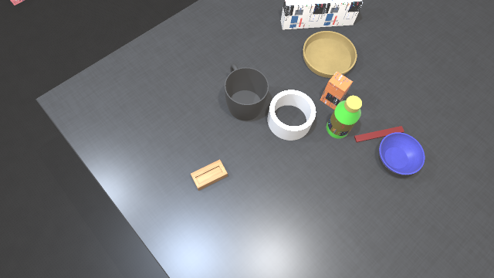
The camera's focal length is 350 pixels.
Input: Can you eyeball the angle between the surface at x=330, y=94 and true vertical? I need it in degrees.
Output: 0
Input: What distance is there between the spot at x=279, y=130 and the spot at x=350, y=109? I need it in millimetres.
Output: 147
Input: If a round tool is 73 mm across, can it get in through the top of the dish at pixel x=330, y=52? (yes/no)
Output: yes
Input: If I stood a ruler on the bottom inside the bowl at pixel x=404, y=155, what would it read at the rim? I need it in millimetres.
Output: 27
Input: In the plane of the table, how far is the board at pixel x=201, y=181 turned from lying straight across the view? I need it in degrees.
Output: 28
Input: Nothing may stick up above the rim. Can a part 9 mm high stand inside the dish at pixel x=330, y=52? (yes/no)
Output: yes
